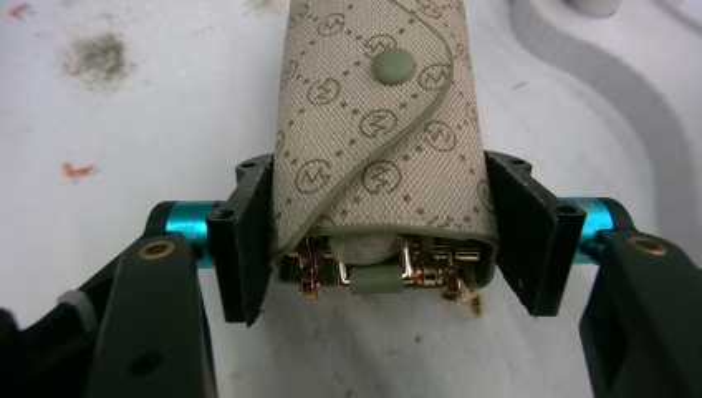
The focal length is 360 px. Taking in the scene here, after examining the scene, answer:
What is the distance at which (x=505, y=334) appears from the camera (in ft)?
0.35

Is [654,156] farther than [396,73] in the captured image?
Yes

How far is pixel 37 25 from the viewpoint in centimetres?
16.0

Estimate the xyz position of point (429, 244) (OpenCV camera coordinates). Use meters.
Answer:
(0.019, 0.011, 0.086)

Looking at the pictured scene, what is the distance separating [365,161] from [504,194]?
0.116 ft

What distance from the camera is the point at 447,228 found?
0.256 feet

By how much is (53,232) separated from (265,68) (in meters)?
0.10

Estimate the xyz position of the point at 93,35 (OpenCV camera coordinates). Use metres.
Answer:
(-0.114, -0.072, 0.158)

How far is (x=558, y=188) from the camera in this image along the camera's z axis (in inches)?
5.03

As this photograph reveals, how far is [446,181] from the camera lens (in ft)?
0.27

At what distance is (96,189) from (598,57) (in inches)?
7.68

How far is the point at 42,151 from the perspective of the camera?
0.13 metres

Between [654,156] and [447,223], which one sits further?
[654,156]

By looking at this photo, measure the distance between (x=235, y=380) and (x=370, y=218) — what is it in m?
0.06

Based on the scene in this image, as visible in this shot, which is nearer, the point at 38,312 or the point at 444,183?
the point at 444,183

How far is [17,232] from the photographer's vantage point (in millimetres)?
119

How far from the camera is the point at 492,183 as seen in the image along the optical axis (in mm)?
93
